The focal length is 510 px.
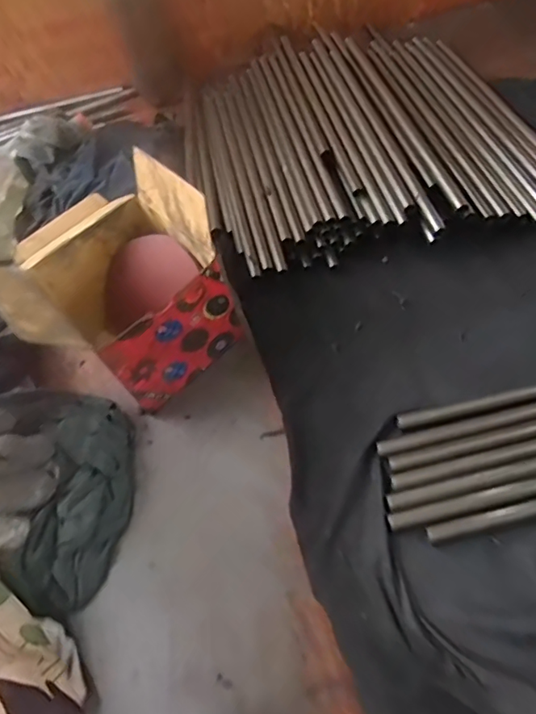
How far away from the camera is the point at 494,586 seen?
38.6 cm

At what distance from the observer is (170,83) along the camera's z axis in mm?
748

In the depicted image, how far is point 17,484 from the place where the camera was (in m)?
0.44

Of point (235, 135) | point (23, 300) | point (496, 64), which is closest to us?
point (23, 300)

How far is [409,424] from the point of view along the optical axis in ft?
1.46

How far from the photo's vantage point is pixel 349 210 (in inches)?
21.50

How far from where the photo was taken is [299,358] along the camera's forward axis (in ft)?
1.65

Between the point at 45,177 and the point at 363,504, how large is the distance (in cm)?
54.8

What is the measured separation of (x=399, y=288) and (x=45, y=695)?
0.42 m

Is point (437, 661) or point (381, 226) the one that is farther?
point (381, 226)

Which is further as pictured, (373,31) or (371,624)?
(373,31)

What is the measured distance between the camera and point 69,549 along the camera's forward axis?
437 millimetres

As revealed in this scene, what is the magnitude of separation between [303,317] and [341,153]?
0.20 metres

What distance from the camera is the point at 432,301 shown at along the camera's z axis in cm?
50.7

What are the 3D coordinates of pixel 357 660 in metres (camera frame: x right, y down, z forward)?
(0.063, 0.211, 0.383)

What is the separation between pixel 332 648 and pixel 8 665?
22.9 centimetres

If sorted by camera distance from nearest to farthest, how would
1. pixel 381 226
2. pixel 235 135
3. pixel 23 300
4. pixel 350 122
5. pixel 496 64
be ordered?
1. pixel 23 300
2. pixel 381 226
3. pixel 350 122
4. pixel 235 135
5. pixel 496 64

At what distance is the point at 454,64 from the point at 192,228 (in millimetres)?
484

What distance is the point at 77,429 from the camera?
0.47 meters

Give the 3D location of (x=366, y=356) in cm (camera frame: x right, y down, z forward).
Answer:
(9.7, -0.2, 50.1)

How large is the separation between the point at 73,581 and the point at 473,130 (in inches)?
24.42

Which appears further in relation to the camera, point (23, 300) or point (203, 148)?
point (203, 148)

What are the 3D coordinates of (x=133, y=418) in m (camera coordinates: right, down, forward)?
(-0.129, 0.057, 0.507)
